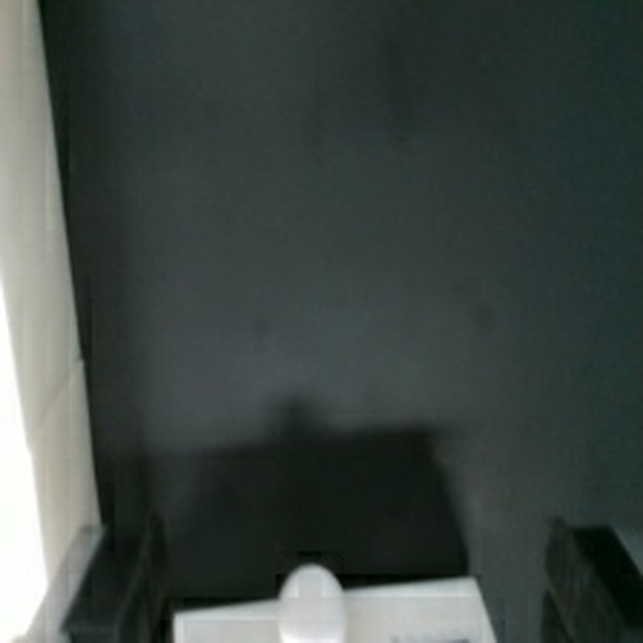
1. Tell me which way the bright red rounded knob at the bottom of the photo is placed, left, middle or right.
It's white, not red, and near the middle.
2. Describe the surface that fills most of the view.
A plain, dark grey surface.
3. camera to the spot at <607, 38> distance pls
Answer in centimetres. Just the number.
12.4
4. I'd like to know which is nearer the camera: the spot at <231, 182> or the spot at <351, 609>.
spot at <231, 182>
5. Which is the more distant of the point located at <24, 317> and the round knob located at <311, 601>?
round knob
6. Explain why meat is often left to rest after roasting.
Resting lets the juices settle back into the meat, so it stays moist when it's cut.
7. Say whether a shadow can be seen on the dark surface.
Yes, there is.
